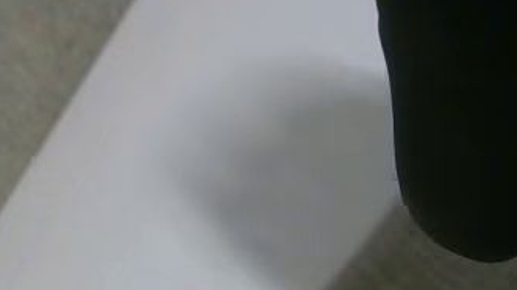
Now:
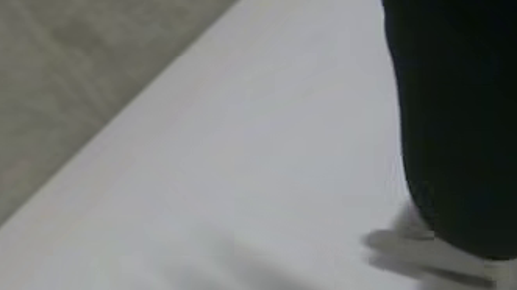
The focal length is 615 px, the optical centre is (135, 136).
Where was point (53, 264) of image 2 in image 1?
out of view
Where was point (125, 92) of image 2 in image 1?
out of view
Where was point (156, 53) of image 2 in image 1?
out of view
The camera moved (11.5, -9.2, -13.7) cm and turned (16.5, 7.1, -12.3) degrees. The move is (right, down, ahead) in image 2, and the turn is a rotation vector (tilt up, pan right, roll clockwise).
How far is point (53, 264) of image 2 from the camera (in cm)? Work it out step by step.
Same point in image 1: out of view, so can't triangulate
Depth by eye ≈ 57.7 cm
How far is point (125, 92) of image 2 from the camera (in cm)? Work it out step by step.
Same point in image 1: out of view, so can't triangulate
Depth by eye ≈ 73.8 cm
